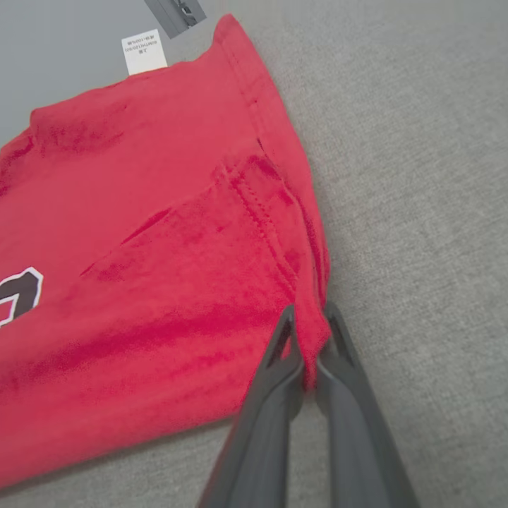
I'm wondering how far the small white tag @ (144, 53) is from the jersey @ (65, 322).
roughly 19.4 cm
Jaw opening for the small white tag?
roughly 2.6 cm
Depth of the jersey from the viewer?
roughly 13.8 cm
